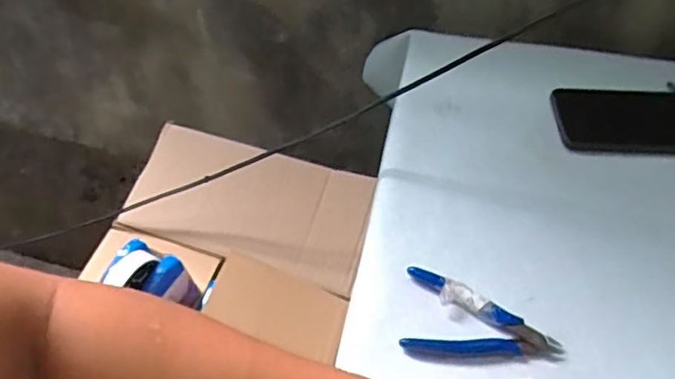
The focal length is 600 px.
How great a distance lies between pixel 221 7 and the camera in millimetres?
933

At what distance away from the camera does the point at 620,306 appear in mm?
509

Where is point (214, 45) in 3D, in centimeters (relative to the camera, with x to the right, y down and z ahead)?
(-21.7, -25.3, 101.5)

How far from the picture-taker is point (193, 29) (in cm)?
99.0

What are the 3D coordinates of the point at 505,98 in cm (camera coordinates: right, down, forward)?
(18.0, -9.9, 65.2)

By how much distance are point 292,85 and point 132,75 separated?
333mm

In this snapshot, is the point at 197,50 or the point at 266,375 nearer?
the point at 266,375

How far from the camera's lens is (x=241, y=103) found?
1.111 meters

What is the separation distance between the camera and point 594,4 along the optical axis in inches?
29.14

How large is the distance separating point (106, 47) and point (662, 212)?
2.990 ft

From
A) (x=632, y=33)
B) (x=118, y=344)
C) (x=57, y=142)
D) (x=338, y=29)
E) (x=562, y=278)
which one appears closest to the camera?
(x=118, y=344)

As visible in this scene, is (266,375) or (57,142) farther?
(57,142)

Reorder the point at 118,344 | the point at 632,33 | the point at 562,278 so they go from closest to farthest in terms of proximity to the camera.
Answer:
1. the point at 118,344
2. the point at 562,278
3. the point at 632,33

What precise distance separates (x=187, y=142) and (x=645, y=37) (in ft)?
1.935

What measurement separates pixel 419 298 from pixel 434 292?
0.014m

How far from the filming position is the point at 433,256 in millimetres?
536

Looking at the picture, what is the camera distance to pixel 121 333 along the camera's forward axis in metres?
0.282

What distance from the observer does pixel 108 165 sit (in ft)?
4.102

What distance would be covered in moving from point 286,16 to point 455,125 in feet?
1.394

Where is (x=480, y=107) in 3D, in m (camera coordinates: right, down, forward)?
(0.152, -0.089, 0.650)

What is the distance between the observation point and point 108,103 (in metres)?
1.159

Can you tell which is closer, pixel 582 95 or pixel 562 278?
pixel 562 278

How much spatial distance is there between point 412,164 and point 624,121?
0.219 metres
